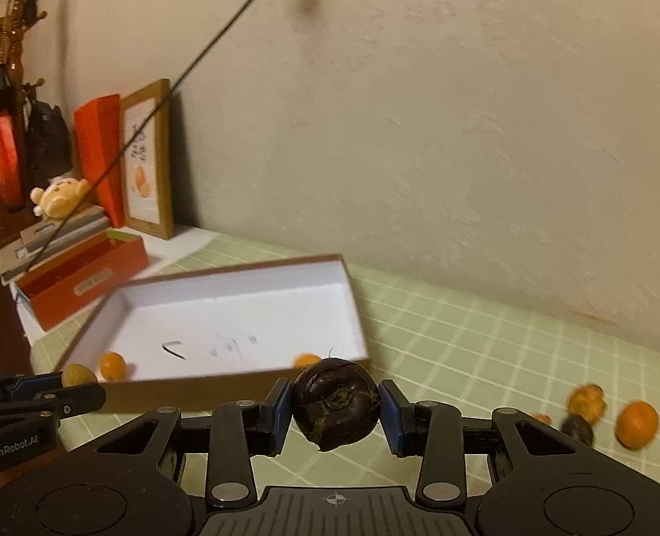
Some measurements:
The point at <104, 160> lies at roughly 787 millimetres from the camera.
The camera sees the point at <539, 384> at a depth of 294 millimetres.
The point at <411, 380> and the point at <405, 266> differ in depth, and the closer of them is the point at <411, 380>.
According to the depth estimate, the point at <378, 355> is 359 millimetres from the camera.
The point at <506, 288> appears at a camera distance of 434 millimetres.
